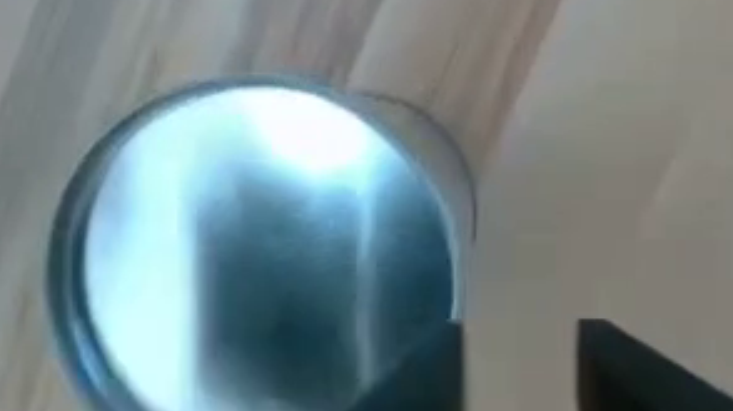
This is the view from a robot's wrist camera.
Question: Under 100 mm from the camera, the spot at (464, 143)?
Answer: Nope

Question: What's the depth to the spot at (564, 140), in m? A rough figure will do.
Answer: 0.22 m

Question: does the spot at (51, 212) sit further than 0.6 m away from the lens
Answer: Nope

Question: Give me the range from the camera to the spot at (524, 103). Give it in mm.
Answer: 216 mm

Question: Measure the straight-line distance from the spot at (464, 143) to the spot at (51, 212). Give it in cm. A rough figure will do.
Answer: 12 cm

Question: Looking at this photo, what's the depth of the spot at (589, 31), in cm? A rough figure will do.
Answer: 21 cm

